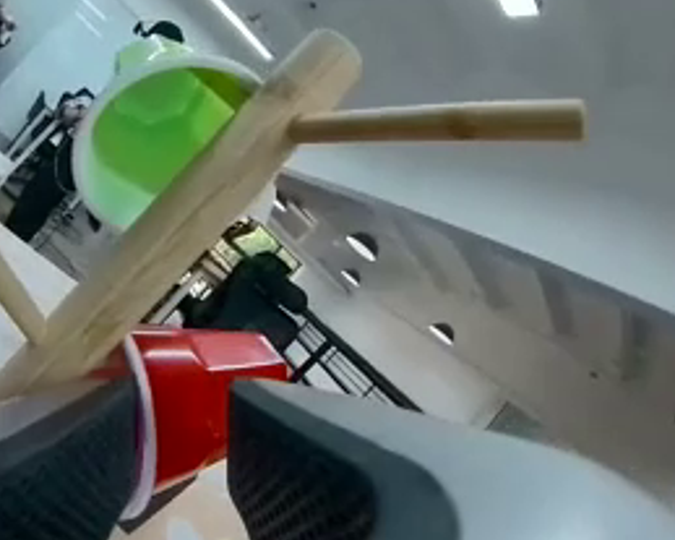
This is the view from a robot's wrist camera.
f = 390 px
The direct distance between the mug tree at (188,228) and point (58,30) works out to 5.92 m.
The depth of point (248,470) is 0.11 m.
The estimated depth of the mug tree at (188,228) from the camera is 0.10 m.
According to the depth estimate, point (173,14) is 4.74 m from the camera.
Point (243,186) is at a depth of 0.11 m.
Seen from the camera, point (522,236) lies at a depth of 2.98 m.
